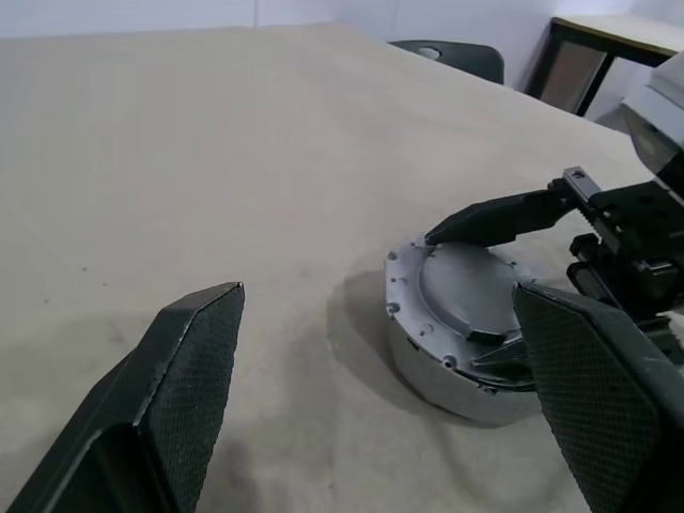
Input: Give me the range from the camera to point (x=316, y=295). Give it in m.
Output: 0.235
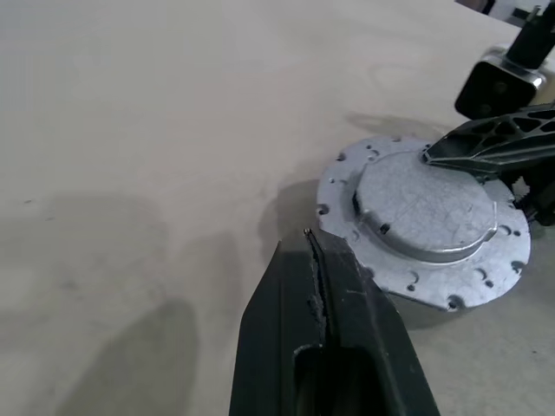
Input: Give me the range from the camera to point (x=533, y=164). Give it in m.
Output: 0.151
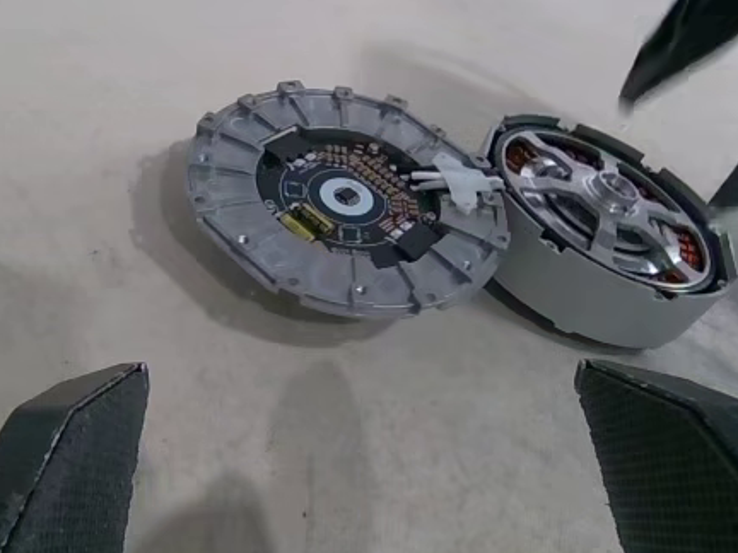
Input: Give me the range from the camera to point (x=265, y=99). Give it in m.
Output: 0.203
